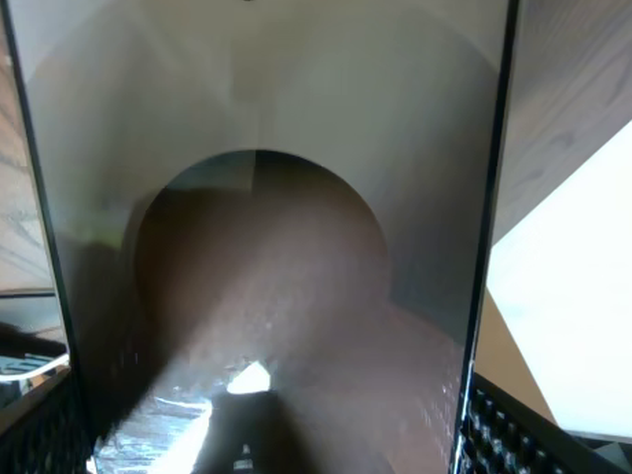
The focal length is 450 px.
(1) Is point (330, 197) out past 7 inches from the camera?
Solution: nope
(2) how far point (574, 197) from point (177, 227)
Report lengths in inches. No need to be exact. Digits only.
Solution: 27
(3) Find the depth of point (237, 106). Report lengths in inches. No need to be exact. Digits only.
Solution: 3
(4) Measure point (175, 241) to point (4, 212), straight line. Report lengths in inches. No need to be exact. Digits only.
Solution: 11
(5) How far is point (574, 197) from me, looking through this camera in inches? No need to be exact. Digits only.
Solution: 25
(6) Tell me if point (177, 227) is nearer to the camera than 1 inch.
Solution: nope
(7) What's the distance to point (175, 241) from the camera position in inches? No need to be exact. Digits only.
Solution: 3
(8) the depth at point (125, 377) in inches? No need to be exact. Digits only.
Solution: 4
